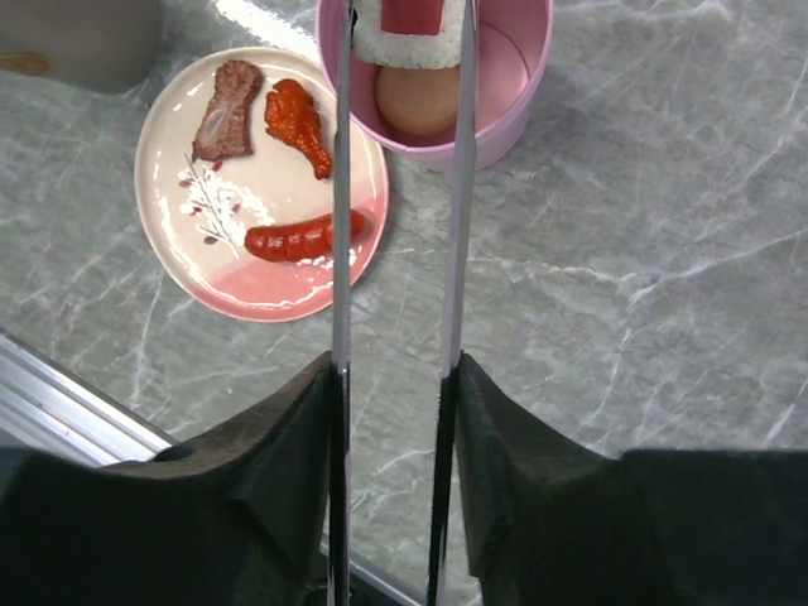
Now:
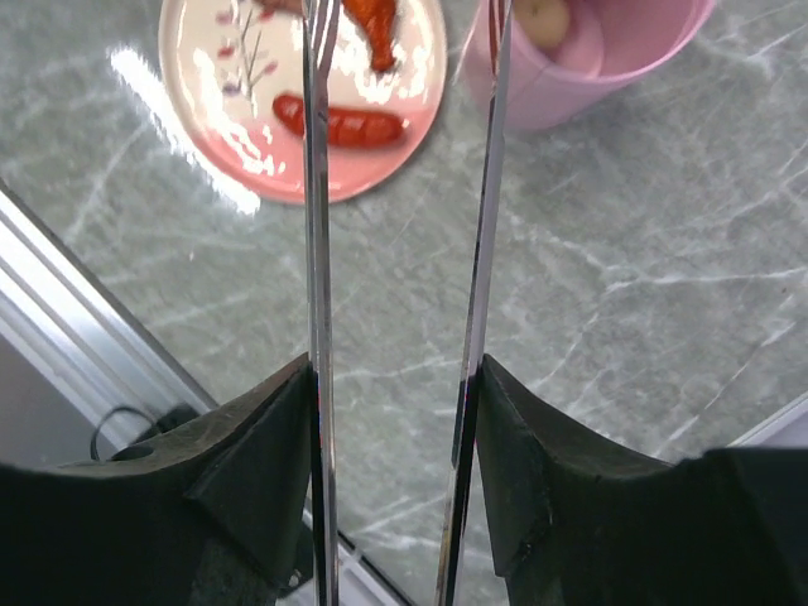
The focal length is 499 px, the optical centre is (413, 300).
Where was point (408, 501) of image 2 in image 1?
hidden
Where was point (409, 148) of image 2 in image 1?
[377, 234]
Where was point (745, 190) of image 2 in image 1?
[750, 145]
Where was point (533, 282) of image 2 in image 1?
[547, 318]
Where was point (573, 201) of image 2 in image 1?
[559, 225]
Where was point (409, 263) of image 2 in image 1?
[418, 338]
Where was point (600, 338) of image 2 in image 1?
[642, 353]
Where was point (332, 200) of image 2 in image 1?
[327, 303]
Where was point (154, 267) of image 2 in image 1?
[204, 408]
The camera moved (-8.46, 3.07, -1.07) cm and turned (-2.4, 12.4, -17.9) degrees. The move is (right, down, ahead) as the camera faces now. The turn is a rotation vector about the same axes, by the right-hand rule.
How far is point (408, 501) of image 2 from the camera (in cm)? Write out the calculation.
Match in image 1: hidden, so can't triangulate
Depth by eye ≈ 44.6 cm
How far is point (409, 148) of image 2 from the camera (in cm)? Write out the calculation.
Match in image 1: (377, 234)
Lens distortion: small
With the camera's turn undone = (377, 234) rotated by (2.4, -12.4, 17.9) degrees = (293, 185)
Disparity in x = 293 − 409 = -116 px
Pixels from centre = 293 − 413 = -120 px
Depth = (focal length × move right − pixels from centre × move ahead) ÷ disparity = (499 × (-8.46) − (-120) × (-1.07)) ÷ (-116) = (-4221.54 − 128.4) ÷ (-116) = -4349.94 ÷ (-116) = 37.5 cm
